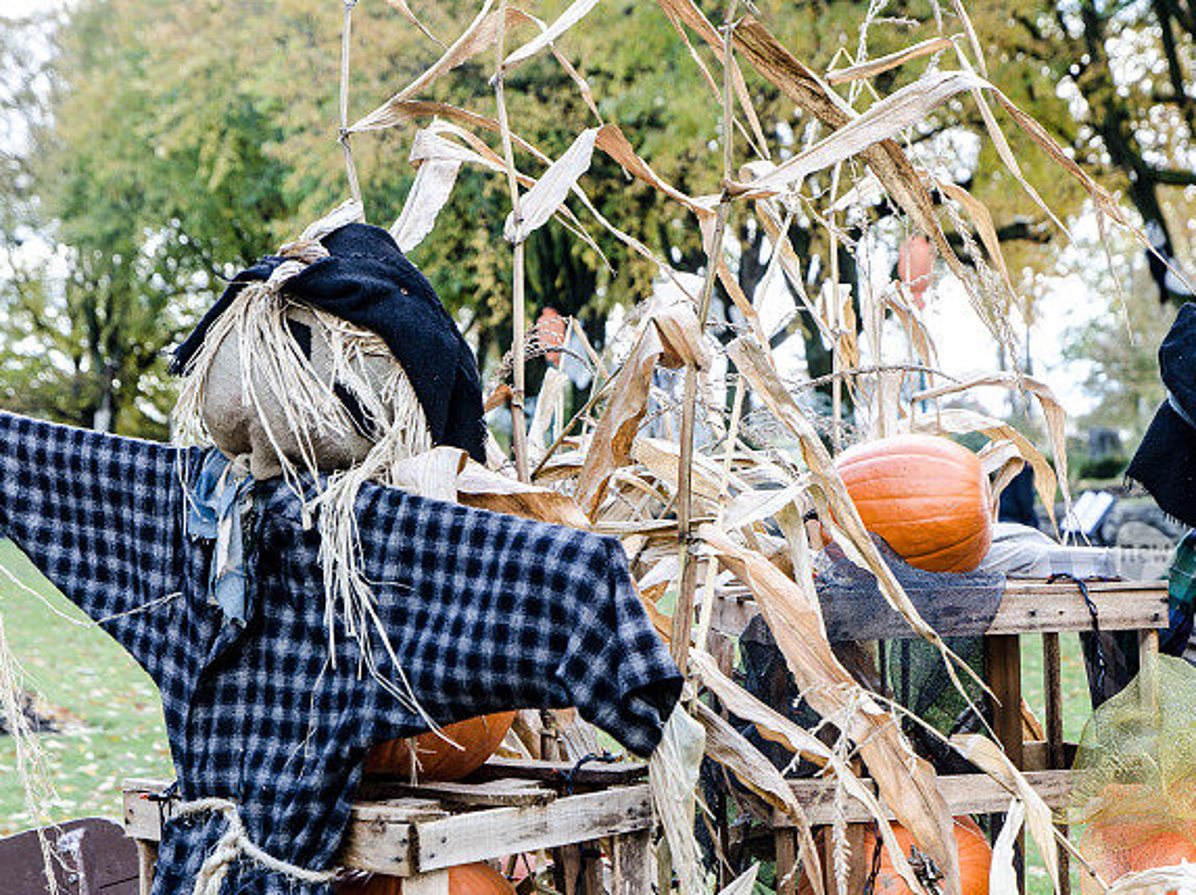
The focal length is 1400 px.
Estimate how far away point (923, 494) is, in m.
2.500
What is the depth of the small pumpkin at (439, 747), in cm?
223.8
